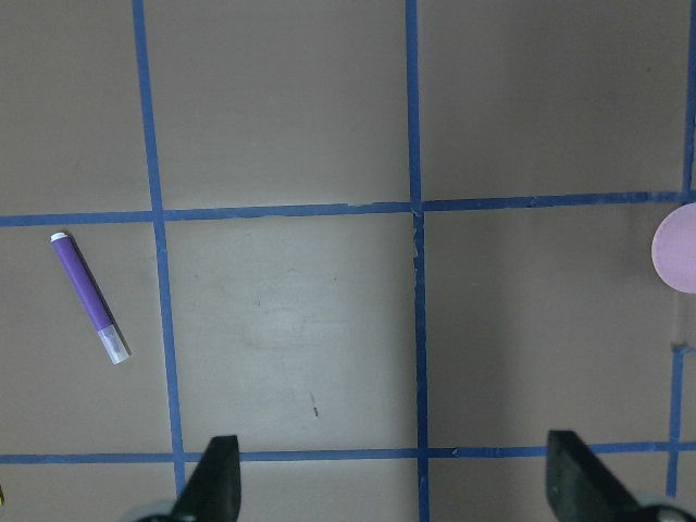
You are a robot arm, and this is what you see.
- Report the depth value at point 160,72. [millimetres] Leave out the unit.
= 453
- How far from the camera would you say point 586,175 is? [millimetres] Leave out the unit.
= 453
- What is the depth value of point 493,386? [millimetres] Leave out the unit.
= 483
